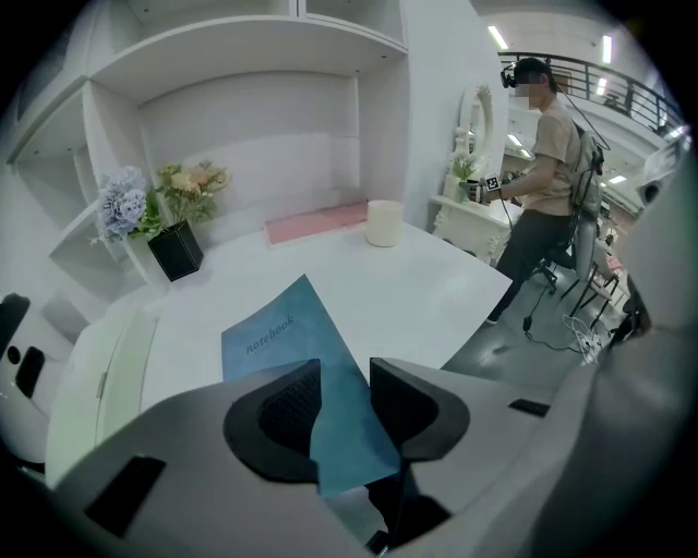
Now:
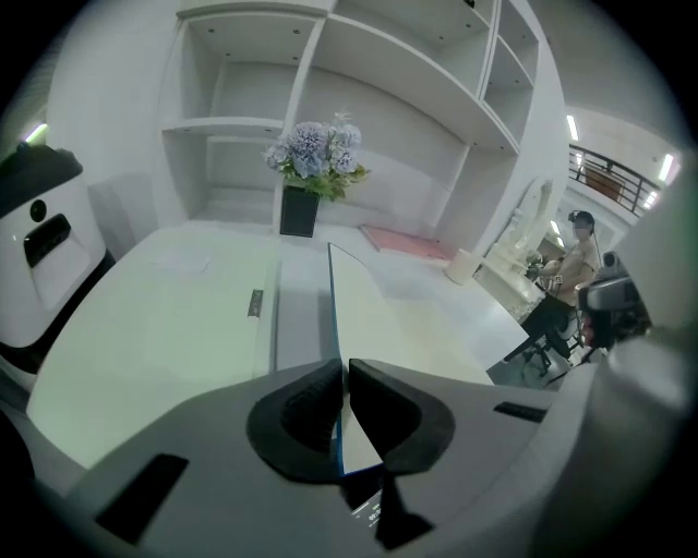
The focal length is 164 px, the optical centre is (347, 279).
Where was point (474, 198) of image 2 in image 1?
[384, 131]
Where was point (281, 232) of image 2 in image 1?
[171, 280]
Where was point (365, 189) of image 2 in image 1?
[249, 184]
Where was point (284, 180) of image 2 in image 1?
[132, 241]
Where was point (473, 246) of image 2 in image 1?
[402, 189]
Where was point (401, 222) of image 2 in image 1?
[313, 198]
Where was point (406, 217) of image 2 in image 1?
[315, 190]
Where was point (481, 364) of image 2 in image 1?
hidden
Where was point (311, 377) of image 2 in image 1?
on the gripper
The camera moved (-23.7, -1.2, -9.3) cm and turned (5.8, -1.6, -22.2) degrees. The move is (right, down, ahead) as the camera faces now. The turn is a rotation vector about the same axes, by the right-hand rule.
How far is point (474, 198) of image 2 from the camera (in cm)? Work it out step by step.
Match in image 1: (384, 131)
Lens distortion: too large to triangulate
Depth ≈ 54.1 cm
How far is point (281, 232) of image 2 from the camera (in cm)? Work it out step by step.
Match in image 1: (171, 280)
Lens distortion: too large to triangulate
Depth ≈ 41.3 cm
